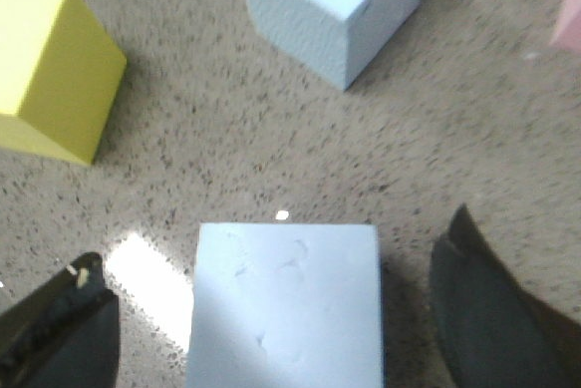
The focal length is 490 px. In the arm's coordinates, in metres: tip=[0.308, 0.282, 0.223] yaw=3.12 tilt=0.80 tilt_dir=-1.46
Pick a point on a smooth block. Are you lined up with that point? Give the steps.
Smooth block: pixel (287, 312)
Going straight down, the gripper lands at: (288, 305)
Gap right in the picture ≈ 0.000 m
Gap up in the picture ≈ -0.002 m
Picture right, in the arm's axes = (cos(yaw), sin(yaw)) = (cos(3.12), sin(3.12)) = (-1.000, 0.022)
Picture up, in the arm's axes = (-sin(yaw), cos(yaw)) = (-0.022, -1.000)
Move = gap right · picture right + gap up · picture up = 0.000 · (-1.000, 0.022) + (-0.002) · (-0.022, -1.000) = (0.000, 0.002) m
Goal = tip + move = (0.308, 0.282) + (0.000, 0.002) = (0.308, 0.284) m
Distance to move = √(0.000² + 0.002²) = 0.002 m
Lined up (within 0.02 m)? 0.002 < 0.02, so yes
